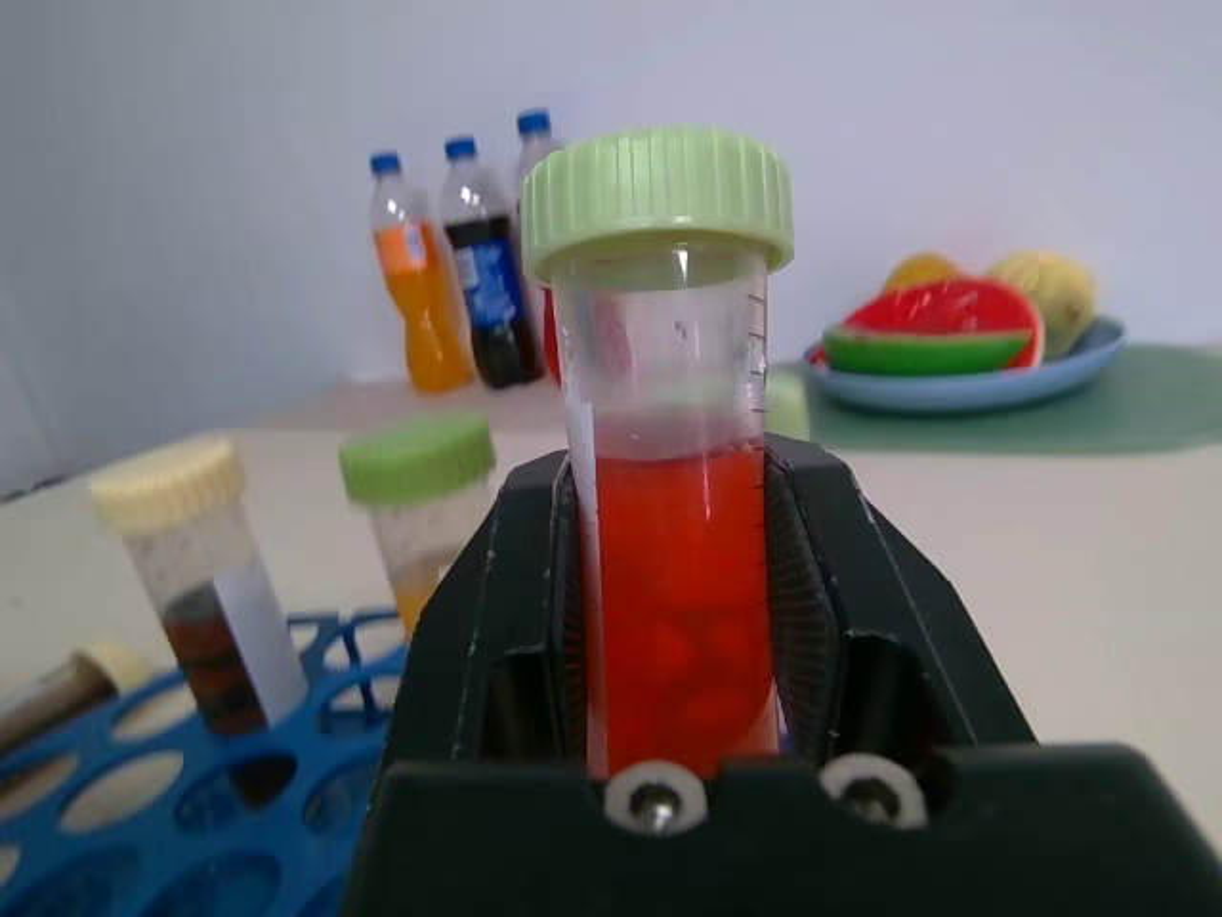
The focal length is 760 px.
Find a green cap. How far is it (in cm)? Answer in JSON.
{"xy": [440, 453], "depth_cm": 16.6}
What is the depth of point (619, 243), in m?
0.08
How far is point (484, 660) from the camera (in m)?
0.07
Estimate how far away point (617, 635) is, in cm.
9.0
